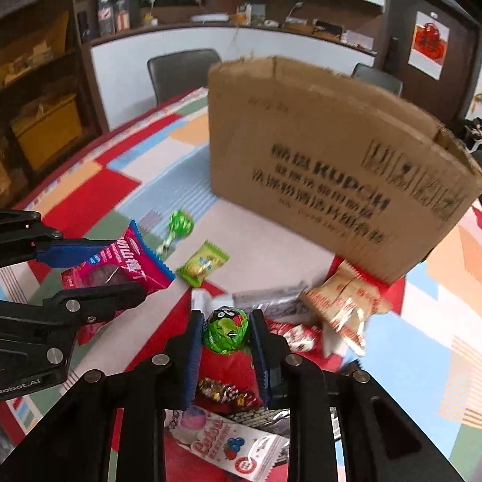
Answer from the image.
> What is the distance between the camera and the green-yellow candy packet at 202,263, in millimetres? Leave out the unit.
198
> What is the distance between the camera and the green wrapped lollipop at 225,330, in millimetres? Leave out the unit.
105
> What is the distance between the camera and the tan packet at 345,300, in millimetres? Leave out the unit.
152
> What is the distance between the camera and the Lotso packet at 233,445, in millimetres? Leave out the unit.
108
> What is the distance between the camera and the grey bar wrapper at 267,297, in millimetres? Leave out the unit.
179
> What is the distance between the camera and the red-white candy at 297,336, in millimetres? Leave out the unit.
158
